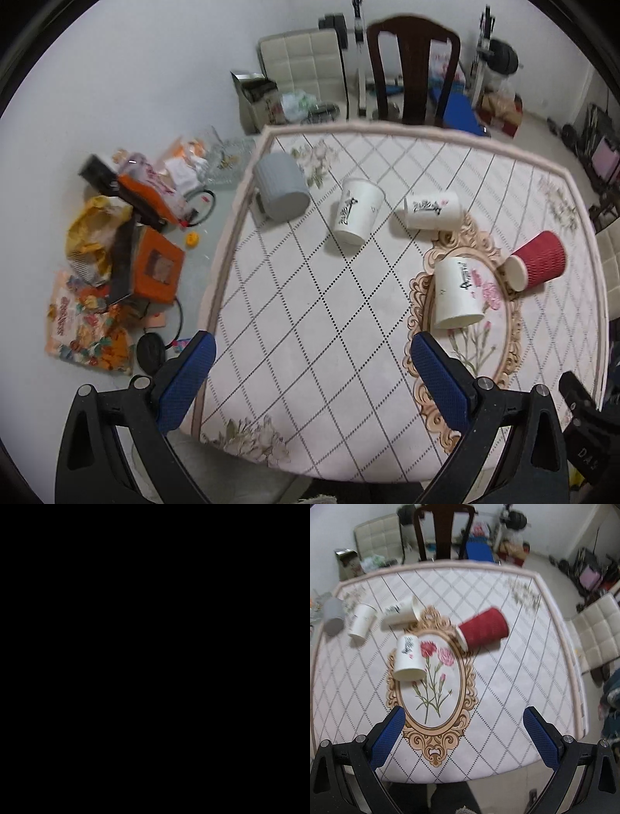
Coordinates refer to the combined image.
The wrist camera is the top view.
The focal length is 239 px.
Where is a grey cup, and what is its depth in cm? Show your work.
Pixel: (281, 190)
Edge pixels: (259, 194), (305, 178)
Apparent size = sqrt((305 - 259)**2 + (194 - 178)**2) = 49 px
Actual size ~ 8.0 cm
Distance = focal length * actual size / apparent size = 239 * 8.0 / 49 = 39.0 cm
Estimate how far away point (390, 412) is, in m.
0.277
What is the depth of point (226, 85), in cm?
70.5
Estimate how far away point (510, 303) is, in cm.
29.1
